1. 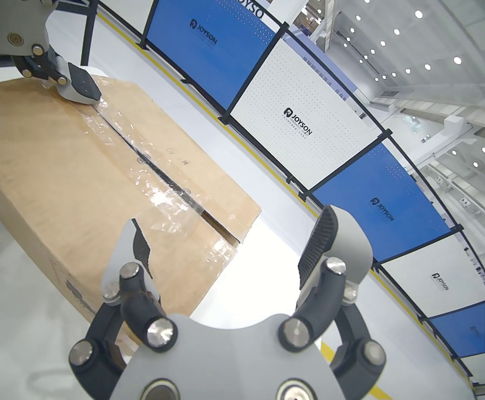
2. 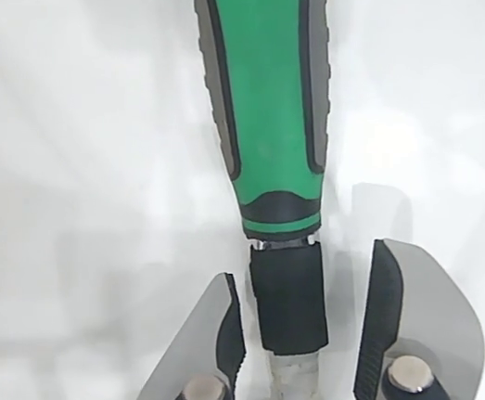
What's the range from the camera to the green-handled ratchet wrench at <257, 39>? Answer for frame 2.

~10.0 centimetres

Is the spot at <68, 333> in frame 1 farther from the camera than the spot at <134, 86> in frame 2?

yes

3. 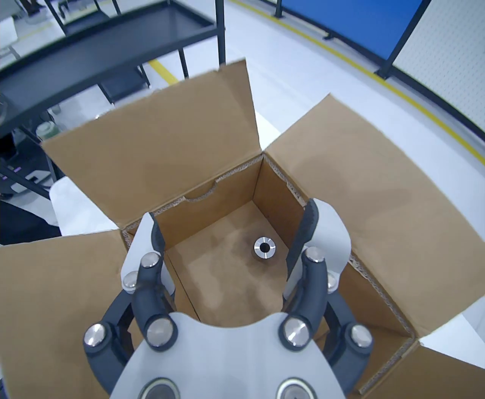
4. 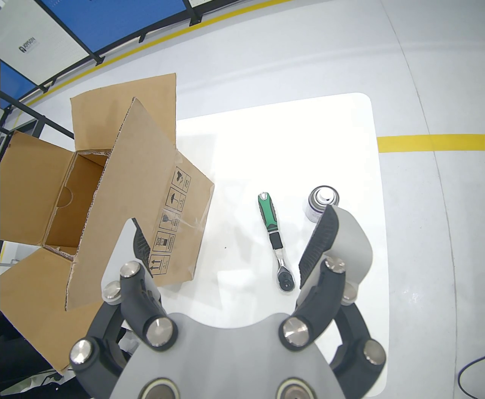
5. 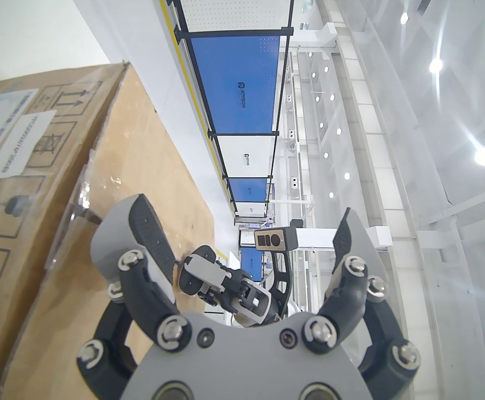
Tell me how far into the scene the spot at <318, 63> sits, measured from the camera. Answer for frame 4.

~120.6 centimetres

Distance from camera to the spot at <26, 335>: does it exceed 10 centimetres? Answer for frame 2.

yes

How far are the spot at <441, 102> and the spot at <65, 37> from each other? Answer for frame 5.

~522.9 centimetres

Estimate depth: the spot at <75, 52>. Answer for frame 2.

~13.4 centimetres

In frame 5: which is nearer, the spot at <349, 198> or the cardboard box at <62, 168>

the cardboard box at <62, 168>

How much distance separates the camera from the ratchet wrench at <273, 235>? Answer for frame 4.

~36.4 centimetres

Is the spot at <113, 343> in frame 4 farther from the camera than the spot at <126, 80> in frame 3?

no

